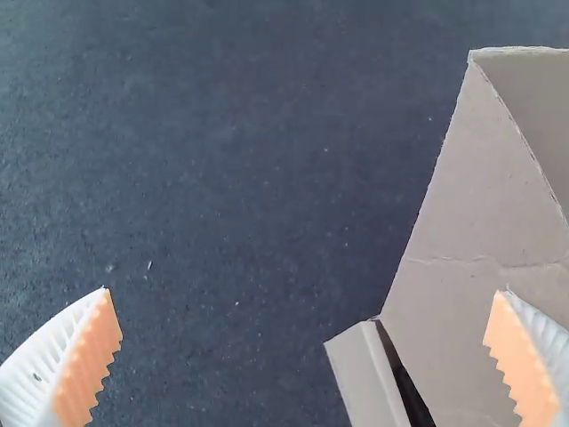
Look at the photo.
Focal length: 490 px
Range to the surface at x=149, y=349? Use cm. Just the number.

25.8

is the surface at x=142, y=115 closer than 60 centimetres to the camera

yes

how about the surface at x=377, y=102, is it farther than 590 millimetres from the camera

no

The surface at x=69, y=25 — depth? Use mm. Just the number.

333

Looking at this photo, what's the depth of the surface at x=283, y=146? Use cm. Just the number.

31.9

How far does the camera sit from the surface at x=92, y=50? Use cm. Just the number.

32.6

